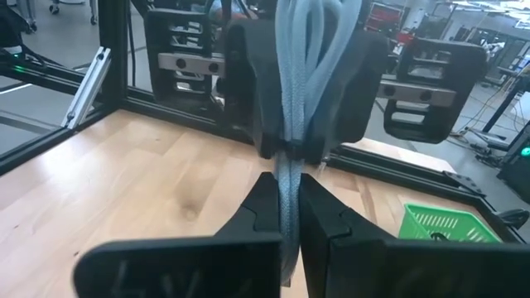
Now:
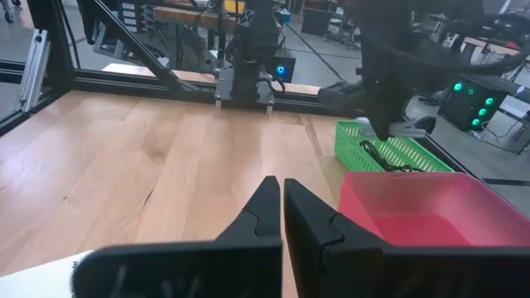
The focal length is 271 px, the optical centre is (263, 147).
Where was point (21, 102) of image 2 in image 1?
[69, 118]
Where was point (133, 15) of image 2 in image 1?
[197, 32]
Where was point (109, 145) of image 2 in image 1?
[141, 185]
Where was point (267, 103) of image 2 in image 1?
[322, 158]
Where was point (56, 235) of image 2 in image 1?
out of view
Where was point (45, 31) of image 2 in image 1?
[108, 49]
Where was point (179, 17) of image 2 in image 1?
hidden
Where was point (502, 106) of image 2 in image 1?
out of view
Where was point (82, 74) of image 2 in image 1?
[134, 94]
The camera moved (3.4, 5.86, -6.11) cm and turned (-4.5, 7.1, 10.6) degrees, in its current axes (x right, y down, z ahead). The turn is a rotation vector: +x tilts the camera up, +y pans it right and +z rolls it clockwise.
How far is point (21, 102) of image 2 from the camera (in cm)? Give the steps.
Same point in image 1: (69, 118)
Lens distortion: small
Without the rotation = (69, 118) rotated by (4.5, -7.1, -10.6) degrees = (7, 136)
Parallax in y = 136 - 102 = 34 px
Pixels from centre = 136 - 147 = -11 px
Depth = (focal length × move down - pixels from centre × move ahead) / parallax = (271 × 5.86 - (-11) × (-6.11)) / 34 = (1588.06 - 67.21) / 34 = 1520.85 / 34 = 44.7 cm
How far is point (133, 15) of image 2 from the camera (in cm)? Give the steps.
Same point in image 1: (197, 32)
Lens distortion: small
Without the rotation = (197, 32) rotated by (4.5, -7.1, -10.6) degrees = (133, 19)
Parallax in y = 19 - 15 = 4 px, too small to triangulate
Depth by eye ≈ 167.0 cm
